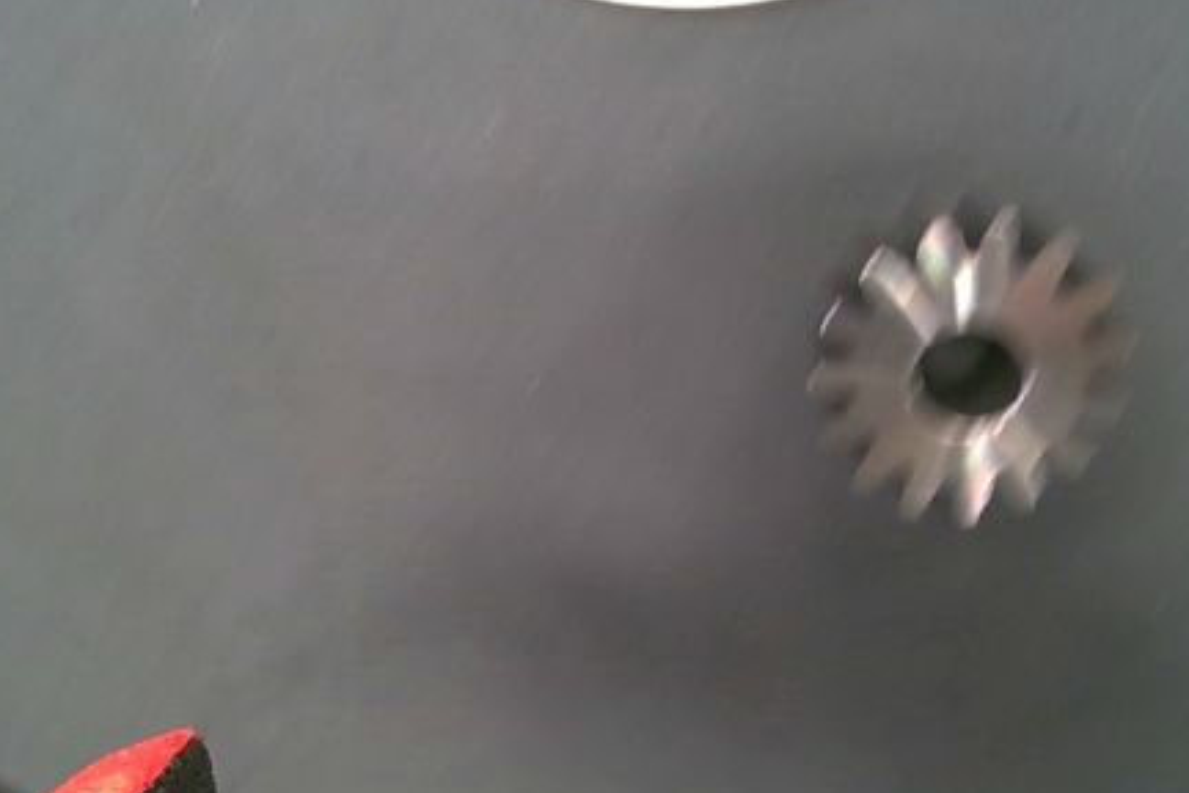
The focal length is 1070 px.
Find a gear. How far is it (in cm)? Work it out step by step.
Location: (972, 362)
Opposite edges: (851, 291), (1091, 443)
Size in pixels = sqrt((1091 - 851)^2 + (443 - 291)^2) = 284 px
True size: about 3.9 cm
Distance = focal length * true size / size in pixels = 1070 * 3.9 / 284 = 14.7 cm
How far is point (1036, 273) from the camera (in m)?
0.137
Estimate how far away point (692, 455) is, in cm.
17.7
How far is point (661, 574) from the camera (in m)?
0.188
